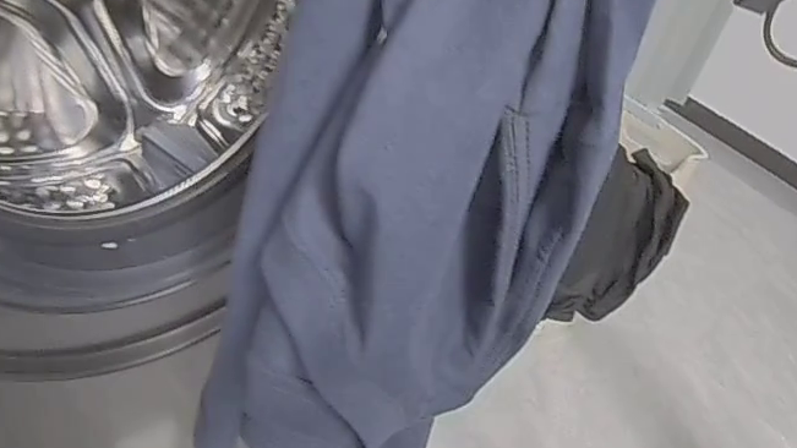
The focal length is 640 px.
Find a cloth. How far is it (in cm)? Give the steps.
Pixel: (435, 143)
Edge pixels: (278, 73), (608, 169)
Size in pixels = sqrt((608 - 278)^2 + (169 - 73)^2) = 344 px
True size ≈ 12.3 cm
Depth = focal length * true size / size in pixels = 640 * 12.3 / 344 = 22.9 cm
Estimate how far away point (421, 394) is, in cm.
25.8
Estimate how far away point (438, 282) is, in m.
0.232
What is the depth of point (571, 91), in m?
0.221
